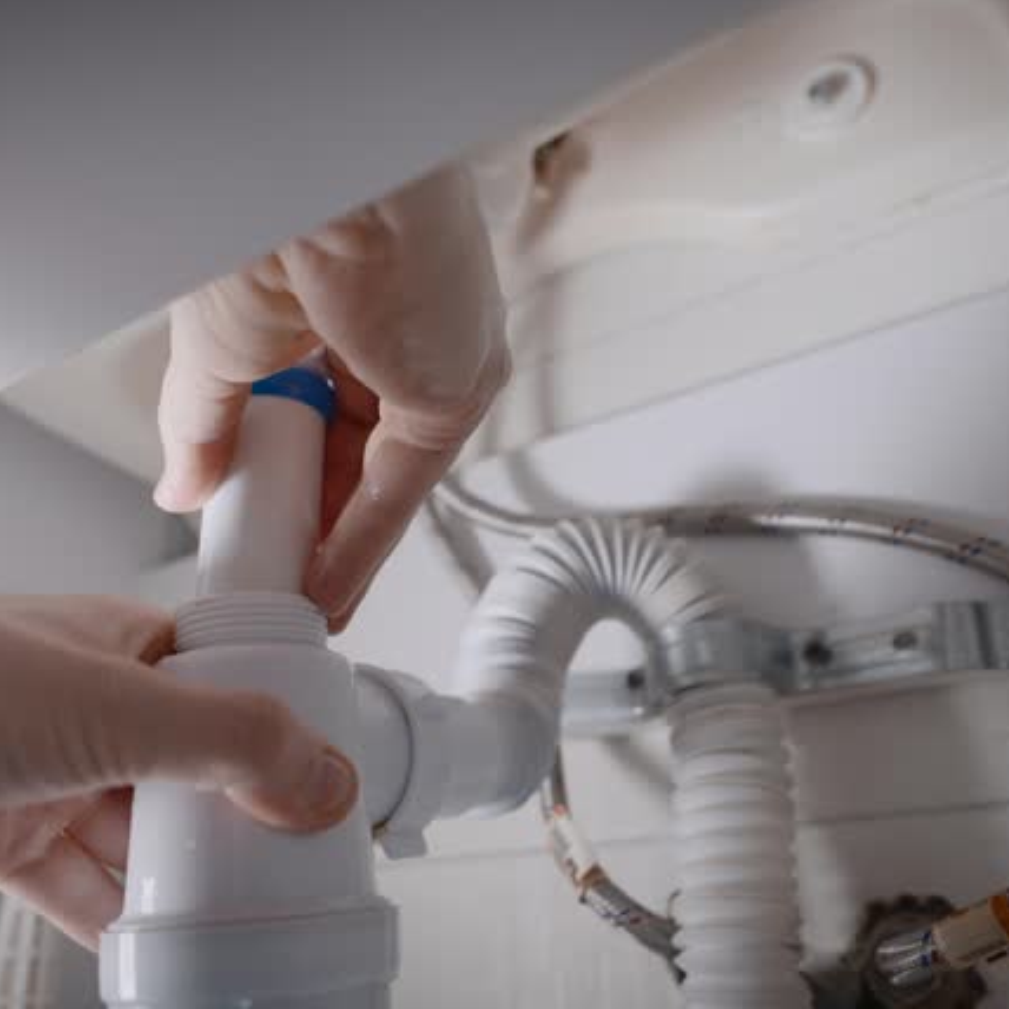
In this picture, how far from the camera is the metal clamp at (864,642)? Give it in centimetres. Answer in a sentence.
Measured from the camera, the metal clamp at (864,642) is 39.6 cm away.

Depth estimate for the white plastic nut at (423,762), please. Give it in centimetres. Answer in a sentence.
Looking through the camera, the white plastic nut at (423,762) is about 32.5 cm away.

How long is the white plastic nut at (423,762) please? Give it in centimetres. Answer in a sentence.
The actual length of the white plastic nut at (423,762) is close to 5.0 cm.

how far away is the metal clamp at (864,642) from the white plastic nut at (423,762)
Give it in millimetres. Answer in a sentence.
The Euclidean distance from the white plastic nut at (423,762) to the metal clamp at (864,642) measures 164 mm.

